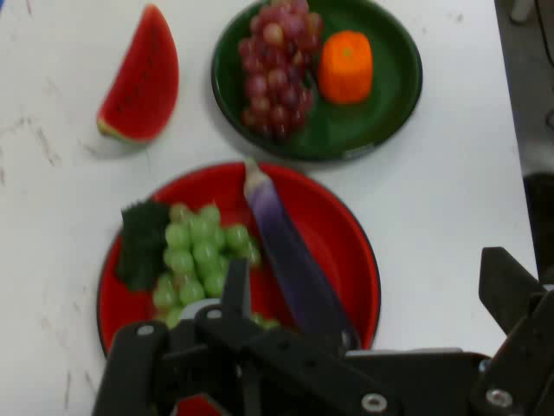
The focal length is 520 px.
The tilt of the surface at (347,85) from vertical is 10 degrees.
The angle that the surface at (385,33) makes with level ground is 58 degrees.
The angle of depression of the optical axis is 66 degrees.
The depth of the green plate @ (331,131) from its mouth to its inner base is 0.031 m.
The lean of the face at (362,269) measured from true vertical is 23 degrees.
